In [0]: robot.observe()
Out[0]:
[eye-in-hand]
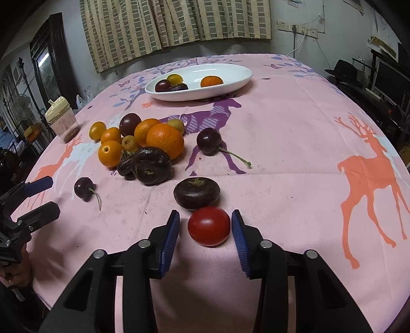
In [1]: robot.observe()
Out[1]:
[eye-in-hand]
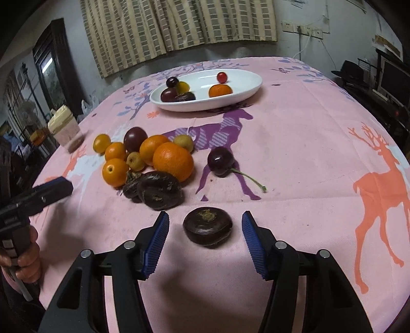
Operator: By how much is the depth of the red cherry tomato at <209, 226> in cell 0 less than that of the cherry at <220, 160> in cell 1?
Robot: 5.7 cm.
